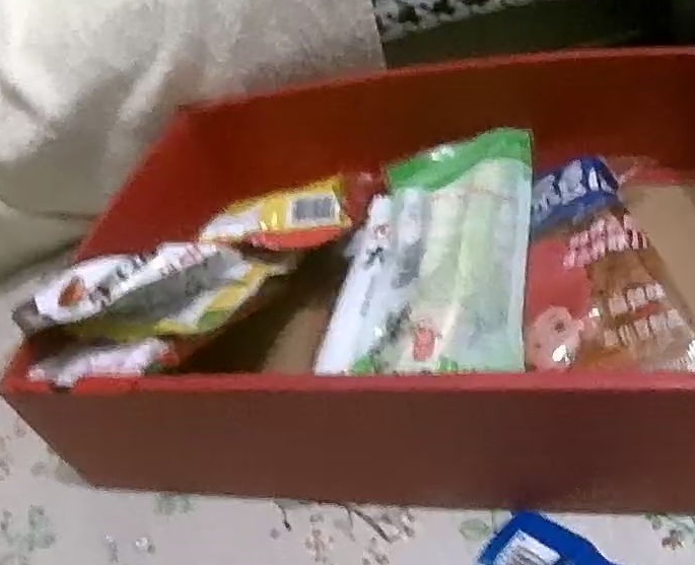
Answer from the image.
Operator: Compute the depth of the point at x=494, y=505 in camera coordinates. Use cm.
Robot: 23.9 centimeters
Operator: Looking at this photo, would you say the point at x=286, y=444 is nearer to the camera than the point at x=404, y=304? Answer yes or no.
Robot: Yes
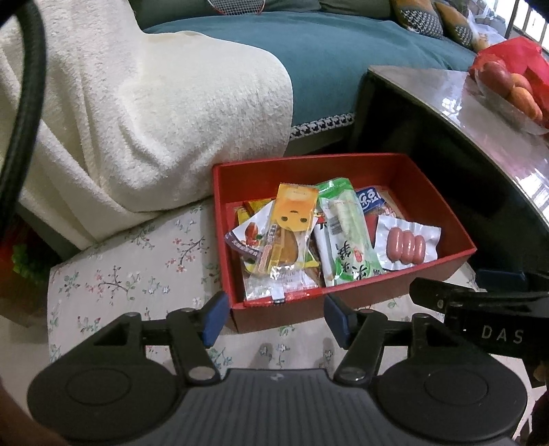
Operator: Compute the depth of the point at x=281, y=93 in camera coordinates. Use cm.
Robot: 27.8 centimeters
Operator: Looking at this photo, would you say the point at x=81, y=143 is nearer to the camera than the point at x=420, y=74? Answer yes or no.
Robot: Yes
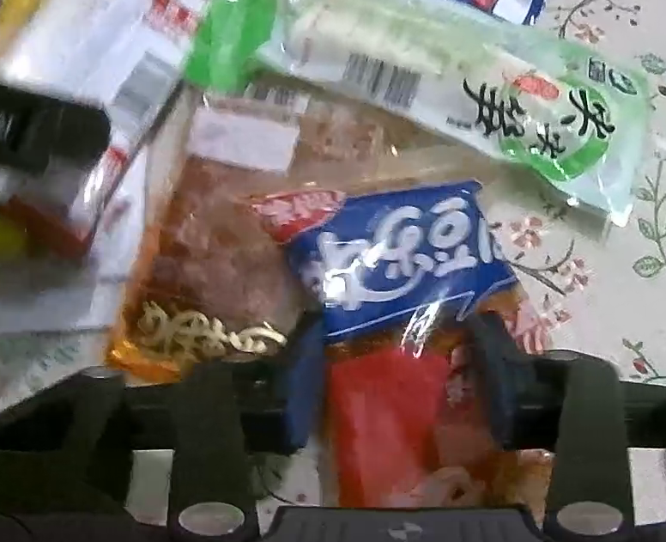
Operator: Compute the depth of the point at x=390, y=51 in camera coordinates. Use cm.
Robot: 19.8 centimeters
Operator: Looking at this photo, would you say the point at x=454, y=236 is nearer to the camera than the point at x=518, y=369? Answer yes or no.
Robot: No
